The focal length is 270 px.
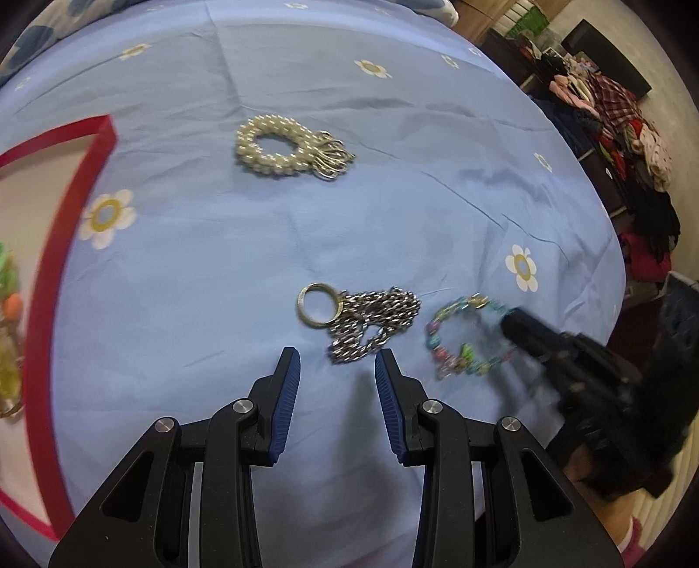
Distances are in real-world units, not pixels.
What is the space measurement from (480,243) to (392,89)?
0.215 meters

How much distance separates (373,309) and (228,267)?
0.083 metres

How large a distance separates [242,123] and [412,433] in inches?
8.79

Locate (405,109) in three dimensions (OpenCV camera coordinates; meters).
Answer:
(0.076, -0.196, 0.244)

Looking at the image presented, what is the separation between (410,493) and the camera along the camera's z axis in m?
0.114

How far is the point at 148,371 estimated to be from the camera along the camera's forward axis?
0.105 metres

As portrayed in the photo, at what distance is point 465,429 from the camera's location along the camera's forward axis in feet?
0.214

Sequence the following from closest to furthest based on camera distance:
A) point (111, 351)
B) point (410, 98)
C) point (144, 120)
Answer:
1. point (111, 351)
2. point (144, 120)
3. point (410, 98)

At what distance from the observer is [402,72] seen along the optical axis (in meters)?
0.285

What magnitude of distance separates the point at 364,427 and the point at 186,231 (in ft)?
0.476

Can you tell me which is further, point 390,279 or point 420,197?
point 420,197

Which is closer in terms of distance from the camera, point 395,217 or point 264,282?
point 264,282

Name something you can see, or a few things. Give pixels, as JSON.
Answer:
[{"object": "gold ring", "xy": [338, 309]}, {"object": "bracelet", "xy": [459, 341]}, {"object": "red-rimmed tray", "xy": [65, 227]}]

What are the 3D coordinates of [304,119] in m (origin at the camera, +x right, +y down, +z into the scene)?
(-0.028, -0.141, 0.194)

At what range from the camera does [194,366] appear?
11.4cm

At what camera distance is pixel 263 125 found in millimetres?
170

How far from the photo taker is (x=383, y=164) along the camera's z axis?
199 millimetres

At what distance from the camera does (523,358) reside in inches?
6.63
